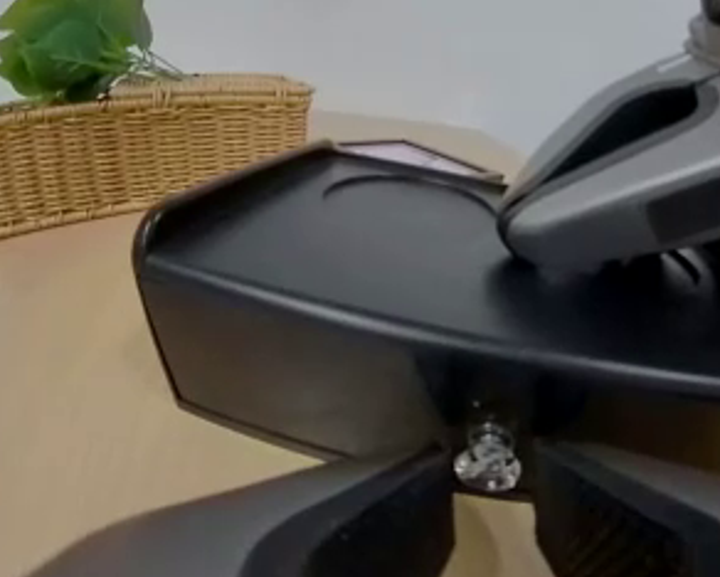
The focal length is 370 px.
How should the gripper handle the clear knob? Grip it gently from both sides.
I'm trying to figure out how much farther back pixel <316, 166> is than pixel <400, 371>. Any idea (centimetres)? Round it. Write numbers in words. Ten centimetres.
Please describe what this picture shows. A close-up view shows gripper jaws at a clear faceted knob on a dark box-like object, with another grey mechanical part resting over its top and a wicker basket with green leaves behind it.
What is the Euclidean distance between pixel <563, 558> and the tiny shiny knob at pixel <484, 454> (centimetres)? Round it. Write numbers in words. Four centimetres.
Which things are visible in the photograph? A dark box-like object with a clear knob, a wicker basket, green leaves, grey and black gripper parts, and a light tan surface are visible.
